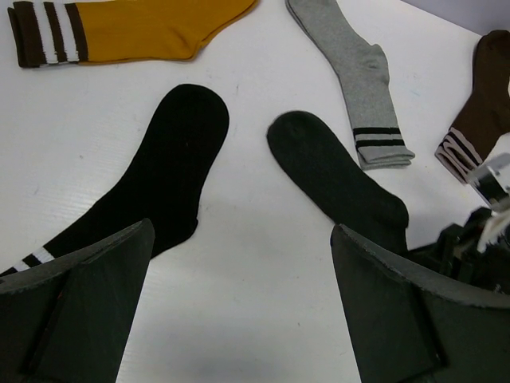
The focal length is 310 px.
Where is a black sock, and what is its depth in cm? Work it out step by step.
Pixel: (307, 149)
Edge pixels: (276, 119), (405, 249)
Span in pixels = √((405 − 276)² + (249 − 119)²) = 183 px
Actual span ≈ 24.0 cm
Depth = focal length × actual span ÷ span in pixels = 310 × 24.0 ÷ 183 = 40.7 cm
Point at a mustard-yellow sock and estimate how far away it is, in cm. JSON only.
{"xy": [117, 31], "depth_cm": 35.9}
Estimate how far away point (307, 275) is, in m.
0.36
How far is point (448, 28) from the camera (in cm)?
54.4
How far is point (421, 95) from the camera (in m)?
0.49
